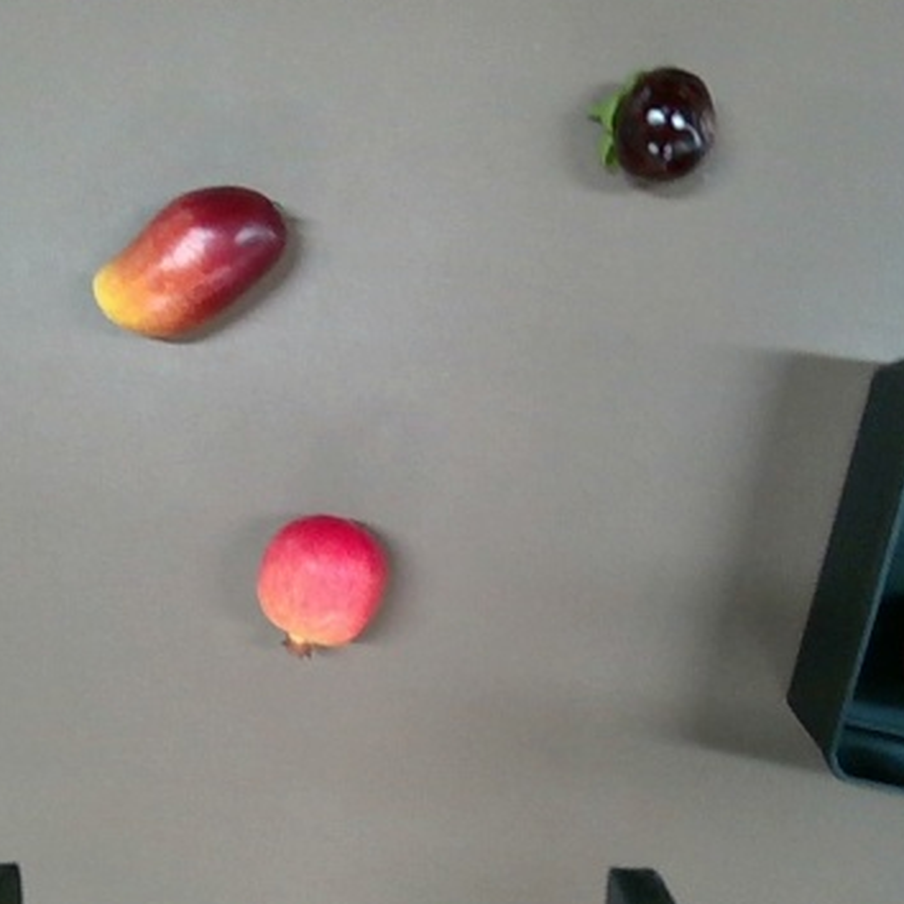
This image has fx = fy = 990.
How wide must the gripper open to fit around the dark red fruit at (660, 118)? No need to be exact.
Around 6 cm, I'd say.
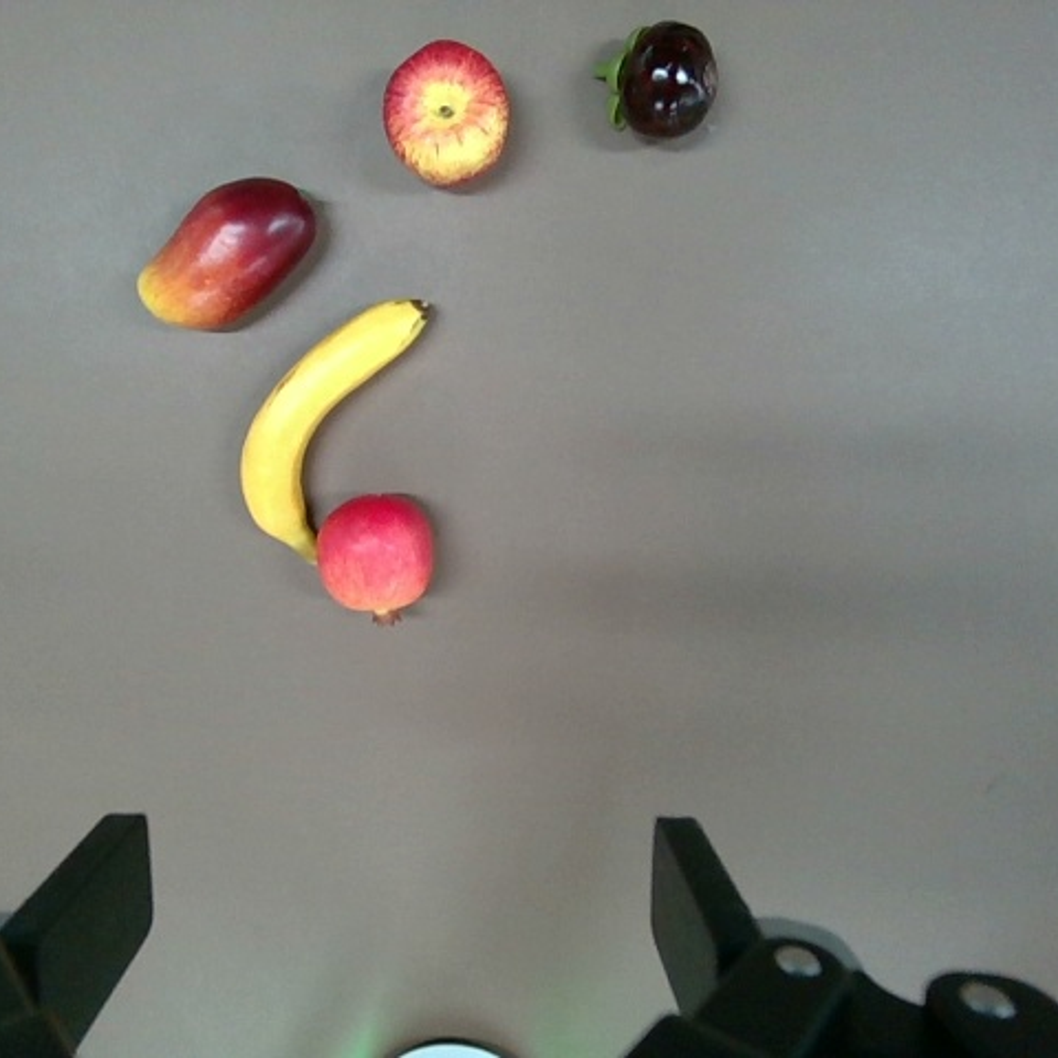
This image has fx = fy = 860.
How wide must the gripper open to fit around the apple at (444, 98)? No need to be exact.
Around 7 cm, I'd say.
